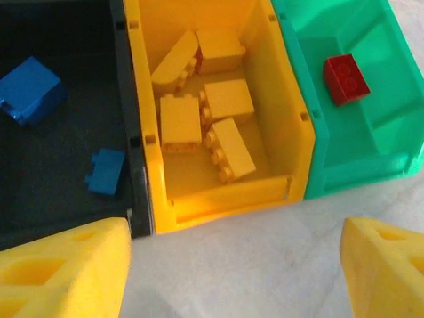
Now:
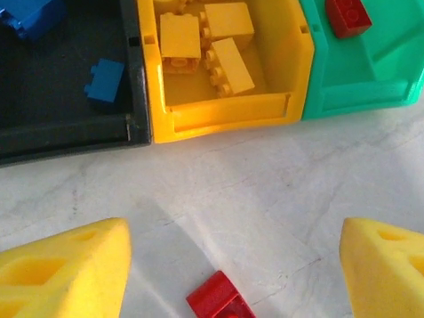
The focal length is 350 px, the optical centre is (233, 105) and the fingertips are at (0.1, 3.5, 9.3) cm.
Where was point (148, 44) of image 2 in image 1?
[150, 144]
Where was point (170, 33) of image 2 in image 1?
[170, 117]
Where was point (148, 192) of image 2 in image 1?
[149, 282]
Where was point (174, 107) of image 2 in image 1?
[176, 199]
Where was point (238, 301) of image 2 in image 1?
out of view
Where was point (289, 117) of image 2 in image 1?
[291, 198]
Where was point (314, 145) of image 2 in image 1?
[316, 220]
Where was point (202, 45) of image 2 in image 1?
[202, 124]
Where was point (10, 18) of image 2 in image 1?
[10, 109]
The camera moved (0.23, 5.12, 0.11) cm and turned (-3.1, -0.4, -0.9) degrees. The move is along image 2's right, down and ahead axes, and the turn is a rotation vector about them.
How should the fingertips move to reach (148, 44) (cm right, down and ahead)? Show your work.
In image 1: (150, 144)
Lens distortion: small
Without the rotation = (150, 144) rotated by (3.1, 0.4, 0.9) degrees = (152, 124)
Parallax in y = 124 − 44 = 80 px
Pixels from centre = 124 − 105 = 19 px
Depth = (focal length × move down − pixels from centre × move ahead) / parallax = (350 × 5.12 − 19 × 0.11) / 80 = (1792 − 2.09) / 80 = 1789.91 / 80 = 22.4 cm
Right of the camera = (x − centre x) × depth / focal length = (148 − 233) × 22.4 / 350 = -5.4 cm
Down from the camera = (y − centre y) × depth / focal length = (44 − 105) × 22.4 / 350 = -3.9 cm
From the fingertips = (right, down, depth) − fingertips = (-5.4, -3.9, 22.4) − (0.1, 3.5, 9.3) = (-5.5, -7.4, 13.1) cm
Between the fingers? no
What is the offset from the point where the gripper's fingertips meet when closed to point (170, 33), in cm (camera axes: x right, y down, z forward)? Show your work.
In image 1: (170, 117)
Lens distortion: small
Without the rotation = (170, 117) rotated by (3.1, 0.4, 0.9) degrees = (173, 97)
Parallax in y = 97 − 33 = 64 px
Pixels from centre = 97 − 105 = -8 px
Depth = (focal length × move down − pixels from centre × move ahead) / parallax = (350 × 5.12 − (-8) × 0.11) / 64 = (1792 − (-0.88)) / 64 = 1792.88 / 64 = 28.0 cm
Right of the camera = (x − centre x) × depth / focal length = (170 − 233) × 28.0 / 350 = -5.0 cm
Down from the camera = (y − centre y) × depth / focal length = (33 − 105) × 28.0 / 350 = -5.8 cm
From the fingertips = (right, down, depth) − fingertips = (-5.0, -5.8, 28.0) − (0.1, 3.5, 9.3) = (-5.1, -9.3, 18.7) cm
Between the fingers? no
